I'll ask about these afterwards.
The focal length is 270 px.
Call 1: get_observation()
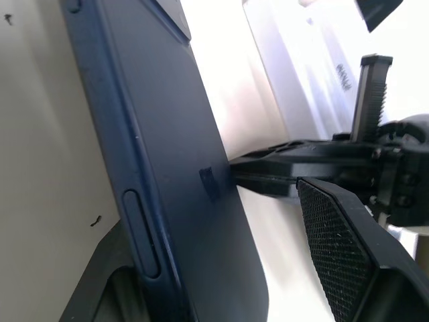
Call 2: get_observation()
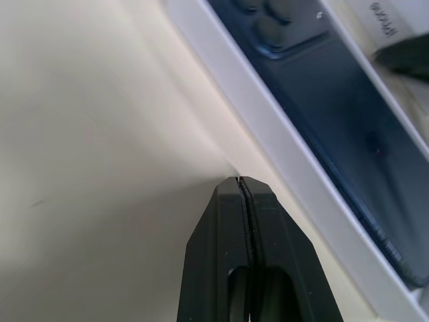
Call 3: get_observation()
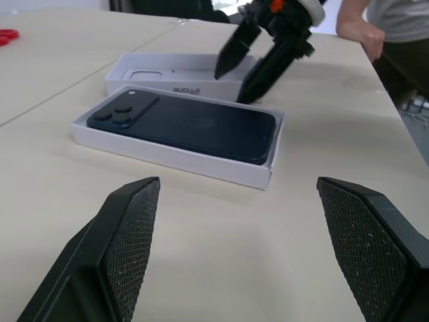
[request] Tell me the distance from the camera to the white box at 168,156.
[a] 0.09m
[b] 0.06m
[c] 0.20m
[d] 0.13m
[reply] c
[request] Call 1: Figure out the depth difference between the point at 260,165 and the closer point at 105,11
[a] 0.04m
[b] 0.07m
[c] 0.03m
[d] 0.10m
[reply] b
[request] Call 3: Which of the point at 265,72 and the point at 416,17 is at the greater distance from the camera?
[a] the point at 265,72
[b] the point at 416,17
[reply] b
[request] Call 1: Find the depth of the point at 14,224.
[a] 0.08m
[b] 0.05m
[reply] a
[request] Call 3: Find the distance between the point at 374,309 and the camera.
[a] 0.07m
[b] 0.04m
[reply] a
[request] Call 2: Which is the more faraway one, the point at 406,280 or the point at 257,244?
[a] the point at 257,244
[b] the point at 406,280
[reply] b
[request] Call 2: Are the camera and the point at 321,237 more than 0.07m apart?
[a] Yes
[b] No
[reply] a
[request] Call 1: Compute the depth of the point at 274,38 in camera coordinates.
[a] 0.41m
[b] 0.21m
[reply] b
